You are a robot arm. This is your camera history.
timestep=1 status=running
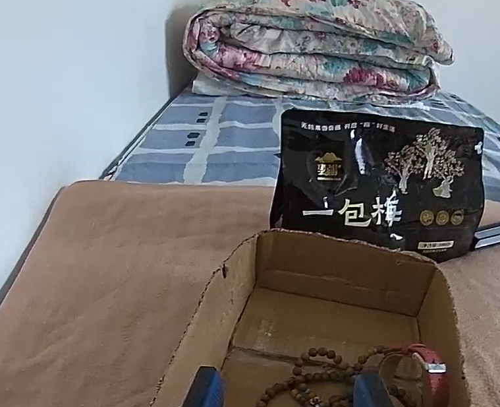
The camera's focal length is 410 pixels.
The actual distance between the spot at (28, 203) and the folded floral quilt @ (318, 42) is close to 851 mm.
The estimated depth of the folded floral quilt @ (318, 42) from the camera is 1024 mm.
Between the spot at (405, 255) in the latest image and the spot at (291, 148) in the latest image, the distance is 142 mm.
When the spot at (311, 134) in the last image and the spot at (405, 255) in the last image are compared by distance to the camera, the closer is the spot at (405, 255) in the last image.
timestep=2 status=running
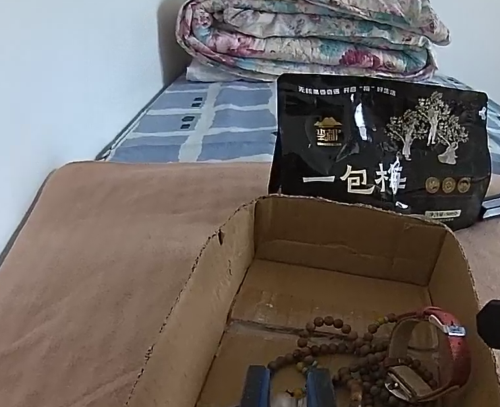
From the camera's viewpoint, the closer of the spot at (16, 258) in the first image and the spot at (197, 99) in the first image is the spot at (16, 258) in the first image.
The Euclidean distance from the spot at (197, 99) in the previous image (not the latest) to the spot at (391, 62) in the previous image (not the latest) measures 532 mm.
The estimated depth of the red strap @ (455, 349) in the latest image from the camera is 188 mm.
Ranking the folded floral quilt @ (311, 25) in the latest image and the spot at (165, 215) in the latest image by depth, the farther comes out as the folded floral quilt @ (311, 25) in the latest image.
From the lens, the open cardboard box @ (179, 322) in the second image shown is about 213 mm away.
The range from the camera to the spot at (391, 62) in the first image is 1035 mm.
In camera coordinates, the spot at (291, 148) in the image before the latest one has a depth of 374 mm.
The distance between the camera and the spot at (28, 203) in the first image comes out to 425 mm.
